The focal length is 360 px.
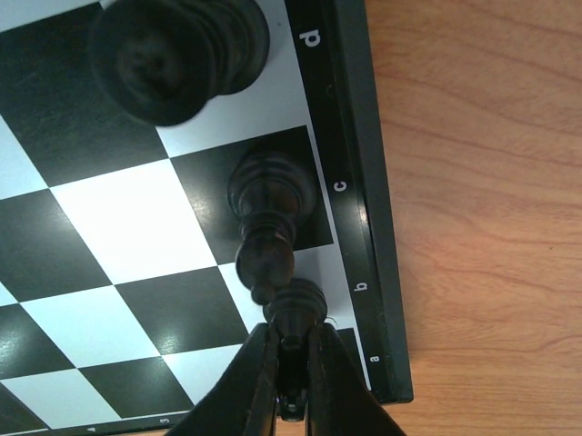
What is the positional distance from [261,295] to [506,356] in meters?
0.13

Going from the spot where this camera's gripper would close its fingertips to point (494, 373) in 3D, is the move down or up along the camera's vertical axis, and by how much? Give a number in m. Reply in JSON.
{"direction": "down", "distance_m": 0.030}

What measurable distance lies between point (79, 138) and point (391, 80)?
0.07 metres

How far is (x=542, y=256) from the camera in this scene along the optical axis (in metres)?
0.11

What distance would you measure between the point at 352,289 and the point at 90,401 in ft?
0.36

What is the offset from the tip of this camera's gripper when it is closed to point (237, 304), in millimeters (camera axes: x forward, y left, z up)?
(9, 17, 8)

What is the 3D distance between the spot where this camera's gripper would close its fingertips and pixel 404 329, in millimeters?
36

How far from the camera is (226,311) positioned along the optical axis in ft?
0.34

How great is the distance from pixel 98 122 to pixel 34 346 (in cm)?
8.6

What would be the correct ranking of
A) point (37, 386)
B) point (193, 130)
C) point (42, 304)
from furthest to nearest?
point (37, 386), point (42, 304), point (193, 130)

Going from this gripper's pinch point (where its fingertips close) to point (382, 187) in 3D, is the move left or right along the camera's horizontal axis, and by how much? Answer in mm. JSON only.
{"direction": "right", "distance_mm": 20}

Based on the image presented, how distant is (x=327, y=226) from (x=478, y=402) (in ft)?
0.41

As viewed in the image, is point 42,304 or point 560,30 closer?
point 560,30

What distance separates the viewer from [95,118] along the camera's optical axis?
7.6 cm

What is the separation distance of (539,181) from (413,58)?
2.04 inches

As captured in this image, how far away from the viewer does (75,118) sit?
0.08 metres

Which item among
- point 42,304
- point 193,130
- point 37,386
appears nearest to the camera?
point 193,130

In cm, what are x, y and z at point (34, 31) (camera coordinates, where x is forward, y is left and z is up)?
(6.8, 5.0, 3.6)

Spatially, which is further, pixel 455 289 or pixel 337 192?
pixel 455 289

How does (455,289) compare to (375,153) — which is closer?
(375,153)

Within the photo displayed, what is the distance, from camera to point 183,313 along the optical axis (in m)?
0.11

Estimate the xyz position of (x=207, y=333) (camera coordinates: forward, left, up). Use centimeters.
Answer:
(11.1, 2.6, -3.6)

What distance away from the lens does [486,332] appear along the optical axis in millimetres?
131

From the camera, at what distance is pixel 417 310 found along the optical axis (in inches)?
4.95

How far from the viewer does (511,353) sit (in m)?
0.14

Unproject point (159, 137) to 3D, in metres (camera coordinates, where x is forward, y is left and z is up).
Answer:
(0.078, 0.029, 0.018)

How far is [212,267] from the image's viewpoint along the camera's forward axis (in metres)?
0.10
